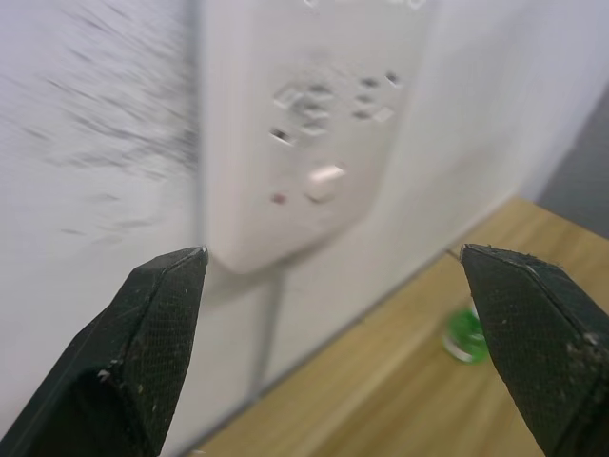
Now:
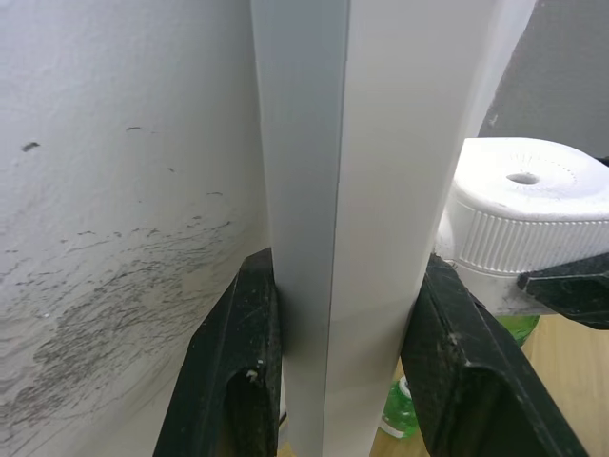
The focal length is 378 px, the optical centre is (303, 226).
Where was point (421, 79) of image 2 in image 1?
out of view
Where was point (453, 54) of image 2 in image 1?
out of view
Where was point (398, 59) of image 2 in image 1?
out of view
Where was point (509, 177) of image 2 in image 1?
out of view
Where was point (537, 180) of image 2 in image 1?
out of view
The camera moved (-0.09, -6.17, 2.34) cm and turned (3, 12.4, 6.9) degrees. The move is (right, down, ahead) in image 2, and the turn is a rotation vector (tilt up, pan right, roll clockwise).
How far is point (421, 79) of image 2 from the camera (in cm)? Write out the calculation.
Match in image 1: out of view, so can't triangulate
Depth ≈ 5.0 cm
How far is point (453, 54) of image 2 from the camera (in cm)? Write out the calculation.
Match in image 1: out of view, so can't triangulate
Depth ≈ 4.9 cm
